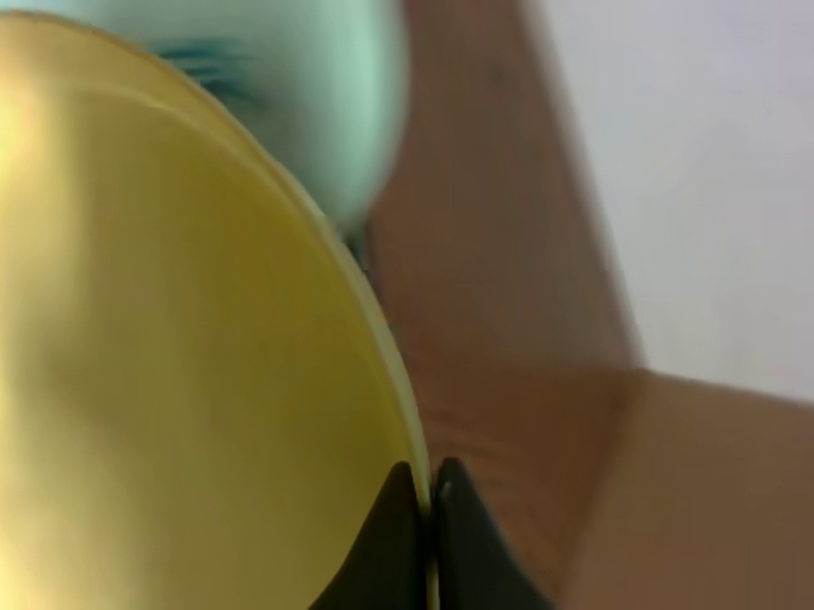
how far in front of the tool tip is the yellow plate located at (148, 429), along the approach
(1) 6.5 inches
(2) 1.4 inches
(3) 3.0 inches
2

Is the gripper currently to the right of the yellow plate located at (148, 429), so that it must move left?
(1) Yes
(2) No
1

